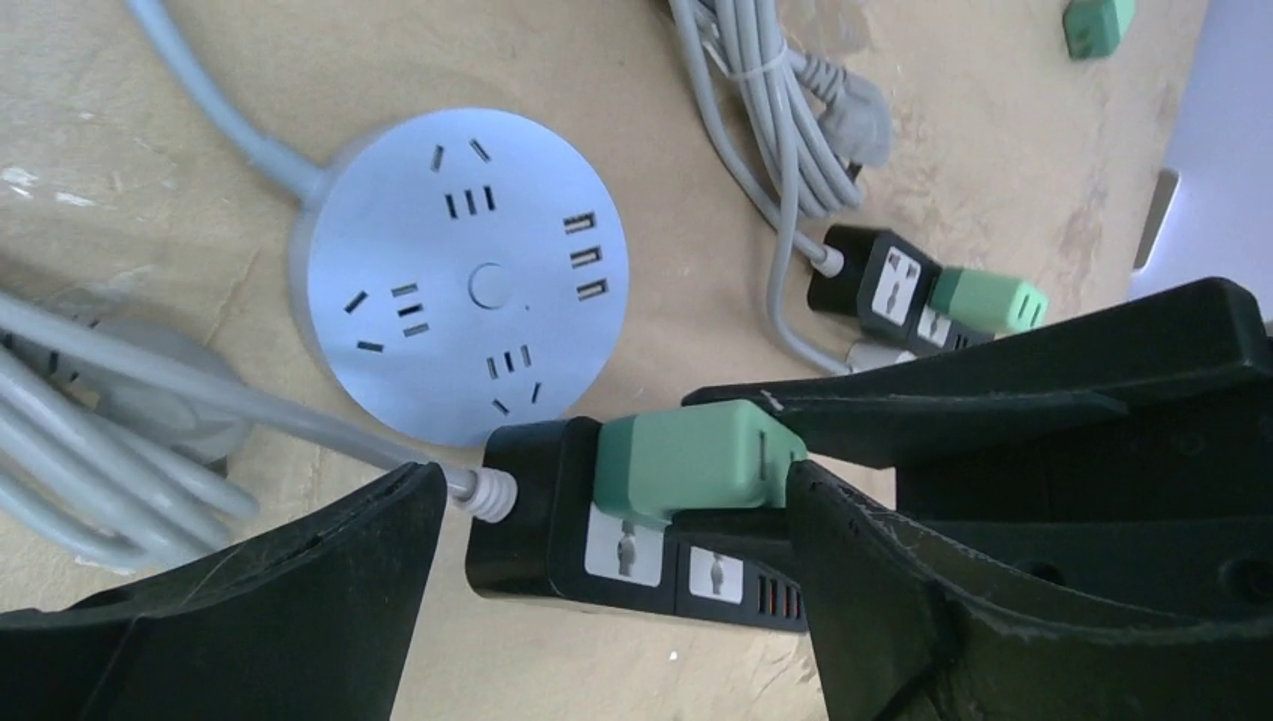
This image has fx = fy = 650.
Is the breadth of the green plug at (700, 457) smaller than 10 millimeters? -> no
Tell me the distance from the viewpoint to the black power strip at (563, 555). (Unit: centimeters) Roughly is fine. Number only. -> 16
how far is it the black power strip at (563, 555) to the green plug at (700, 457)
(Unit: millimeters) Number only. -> 43
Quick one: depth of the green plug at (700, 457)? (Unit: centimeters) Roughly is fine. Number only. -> 16
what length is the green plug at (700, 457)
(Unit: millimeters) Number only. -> 56
